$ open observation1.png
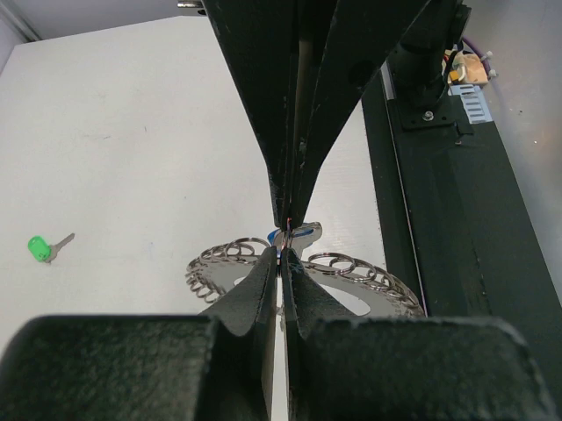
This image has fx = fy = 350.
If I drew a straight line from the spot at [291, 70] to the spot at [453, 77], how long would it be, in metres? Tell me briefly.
0.499 m

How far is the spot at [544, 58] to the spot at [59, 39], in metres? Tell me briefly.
Close to 0.889 m.

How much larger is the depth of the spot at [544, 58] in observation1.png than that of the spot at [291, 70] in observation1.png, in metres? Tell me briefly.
by 0.391 m

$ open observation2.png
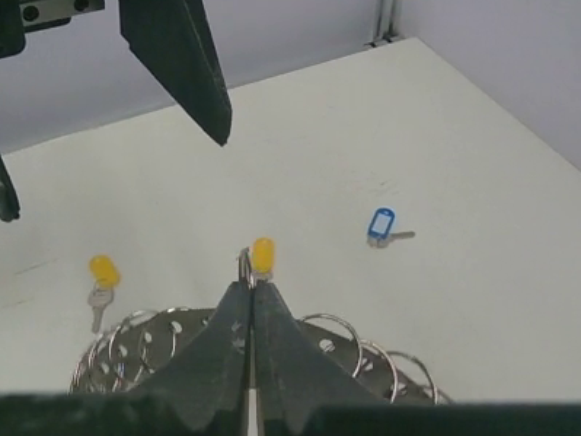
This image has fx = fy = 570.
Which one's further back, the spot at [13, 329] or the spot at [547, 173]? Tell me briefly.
The spot at [547, 173] is the farther one.

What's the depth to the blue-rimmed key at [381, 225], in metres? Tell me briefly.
0.638 m or so.

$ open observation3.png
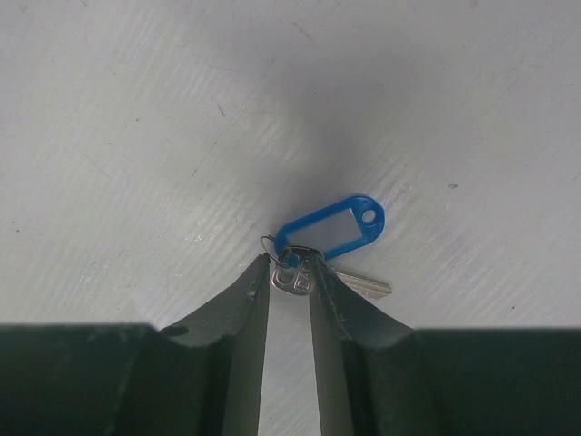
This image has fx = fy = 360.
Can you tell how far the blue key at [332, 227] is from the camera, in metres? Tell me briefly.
Roughly 0.151 m.

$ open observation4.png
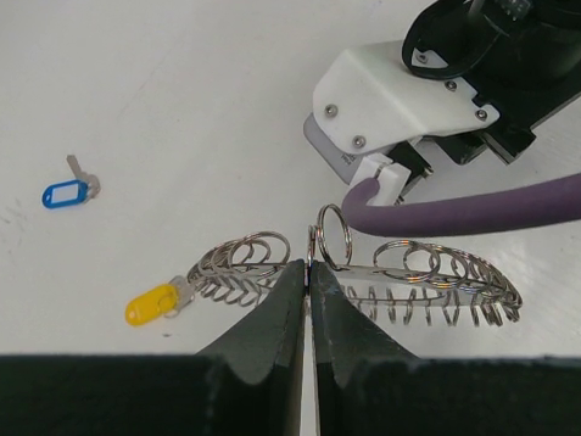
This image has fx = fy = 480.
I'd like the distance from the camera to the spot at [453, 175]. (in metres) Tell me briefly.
Somewhere near 0.334 m.

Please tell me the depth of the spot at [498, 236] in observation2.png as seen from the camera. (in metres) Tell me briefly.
Looks like 0.634 m.

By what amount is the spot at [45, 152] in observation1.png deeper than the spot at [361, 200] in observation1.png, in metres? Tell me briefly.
Close to 0.133 m.

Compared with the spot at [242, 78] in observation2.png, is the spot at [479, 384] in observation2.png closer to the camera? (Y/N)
Y

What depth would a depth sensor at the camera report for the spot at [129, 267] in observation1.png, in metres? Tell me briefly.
Close to 0.453 m.

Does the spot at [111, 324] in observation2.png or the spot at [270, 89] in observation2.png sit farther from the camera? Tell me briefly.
It's the spot at [270, 89] in observation2.png.

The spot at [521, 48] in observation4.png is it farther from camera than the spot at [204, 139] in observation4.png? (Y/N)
N

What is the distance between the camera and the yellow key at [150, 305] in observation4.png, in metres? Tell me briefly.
Estimated at 0.374 m.

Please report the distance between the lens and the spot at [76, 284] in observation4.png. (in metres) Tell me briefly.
Its depth is about 0.410 m.

